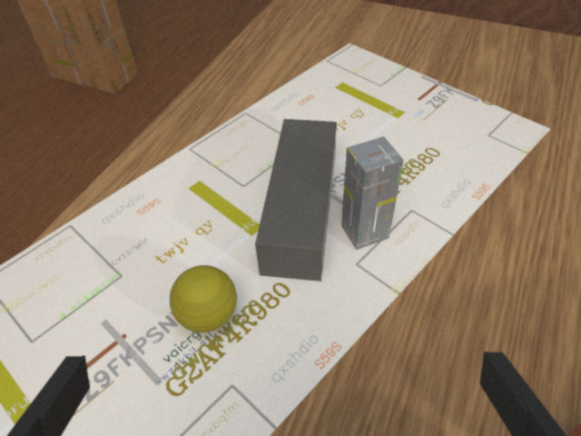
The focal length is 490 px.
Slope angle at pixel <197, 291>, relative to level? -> 20°
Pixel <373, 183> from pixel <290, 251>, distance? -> 7 cm
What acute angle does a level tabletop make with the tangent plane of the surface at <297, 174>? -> 0°
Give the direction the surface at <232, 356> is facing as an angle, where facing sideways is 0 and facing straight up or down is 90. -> 90°
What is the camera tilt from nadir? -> 41°
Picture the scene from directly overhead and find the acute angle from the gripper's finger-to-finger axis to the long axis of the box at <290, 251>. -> 82°
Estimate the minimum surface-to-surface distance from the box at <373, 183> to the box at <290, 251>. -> 1 cm
